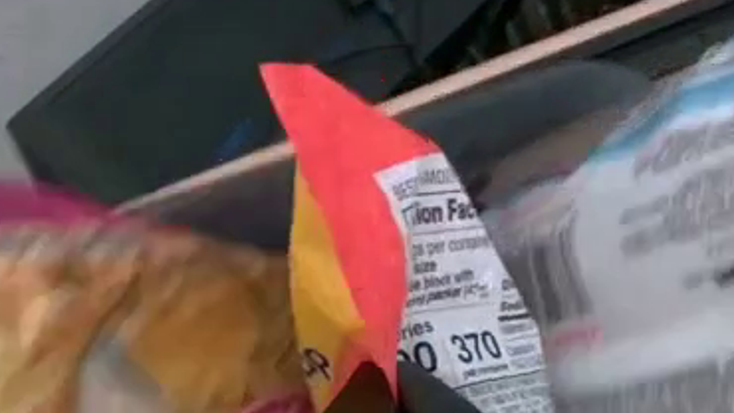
Query: distance the spot at (163, 380) and the spot at (112, 2)
1. 120.4 cm
2. 56.5 cm
3. 546.5 cm
4. 256.5 cm
Result: 1
Query: distance the spot at (415, 402) and the spot at (187, 52)
1. 39.8 cm
2. 163.0 cm
3. 101.9 cm
4. 63.7 cm
Result: 4
Query: distance the spot at (30, 50) and the spot at (183, 372)
1. 119.5 cm
2. 618.2 cm
3. 357.4 cm
4. 206.6 cm
Result: 1
Query: Need to know if the spot at (250, 290) is further from the camera than the spot at (30, 50).
1. No
2. Yes
Result: 1
